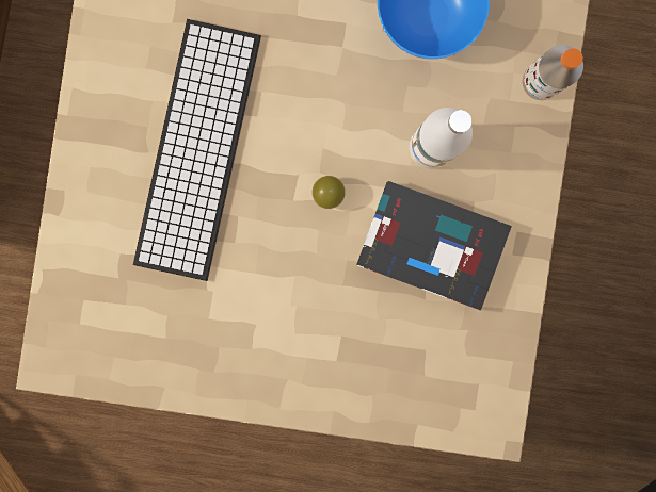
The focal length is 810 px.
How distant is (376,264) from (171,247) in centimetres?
35.1

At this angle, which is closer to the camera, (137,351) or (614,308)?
(137,351)

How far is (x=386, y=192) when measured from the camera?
137.3 centimetres

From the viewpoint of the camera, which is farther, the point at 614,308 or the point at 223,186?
the point at 614,308

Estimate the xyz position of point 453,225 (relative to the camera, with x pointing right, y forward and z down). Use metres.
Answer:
(0.214, 1.374, -0.035)

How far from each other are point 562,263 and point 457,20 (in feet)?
3.119

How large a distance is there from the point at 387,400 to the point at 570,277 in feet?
3.049

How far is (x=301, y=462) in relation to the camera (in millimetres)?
2137

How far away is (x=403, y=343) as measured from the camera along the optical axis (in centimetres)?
140.6

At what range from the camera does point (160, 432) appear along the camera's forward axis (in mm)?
2134

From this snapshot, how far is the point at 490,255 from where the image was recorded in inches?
54.12

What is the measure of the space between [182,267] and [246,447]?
2.952 ft

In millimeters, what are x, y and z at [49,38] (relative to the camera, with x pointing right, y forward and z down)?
(-732, 2128, -545)

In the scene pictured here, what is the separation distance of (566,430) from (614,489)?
7.95 inches

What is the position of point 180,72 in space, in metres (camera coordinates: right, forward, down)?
(-0.252, 1.385, -0.297)

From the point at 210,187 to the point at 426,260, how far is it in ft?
1.276

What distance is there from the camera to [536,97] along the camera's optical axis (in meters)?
1.392

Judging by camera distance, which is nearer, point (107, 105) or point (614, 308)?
point (107, 105)

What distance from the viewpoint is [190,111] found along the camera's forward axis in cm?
138.5

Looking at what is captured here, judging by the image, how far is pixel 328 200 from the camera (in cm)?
135.2

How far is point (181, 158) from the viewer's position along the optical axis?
1388 mm
